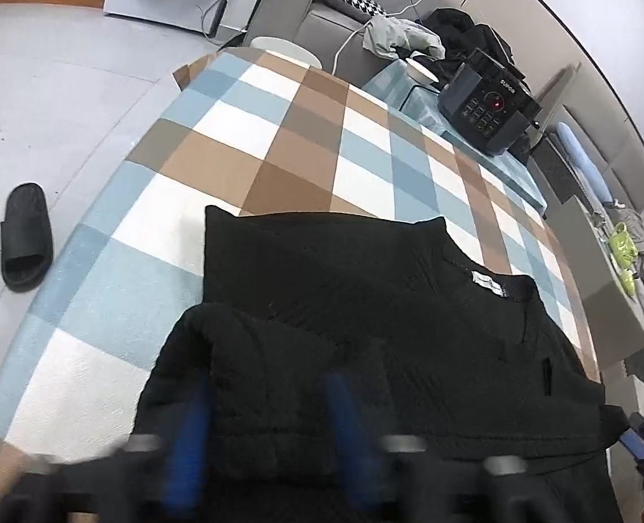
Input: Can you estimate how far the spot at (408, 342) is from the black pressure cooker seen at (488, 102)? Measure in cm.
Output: Best guess: 87.0cm.
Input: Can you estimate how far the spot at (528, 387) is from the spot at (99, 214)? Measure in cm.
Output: Best guess: 36.1cm.
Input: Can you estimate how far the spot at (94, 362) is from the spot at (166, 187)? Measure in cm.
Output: Best guess: 12.7cm.
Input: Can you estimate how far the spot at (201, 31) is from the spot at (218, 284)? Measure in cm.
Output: Best guess: 171.9cm.
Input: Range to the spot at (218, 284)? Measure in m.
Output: I'd estimate 0.182m.
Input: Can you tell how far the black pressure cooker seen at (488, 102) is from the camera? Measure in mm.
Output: Close to 813mm.
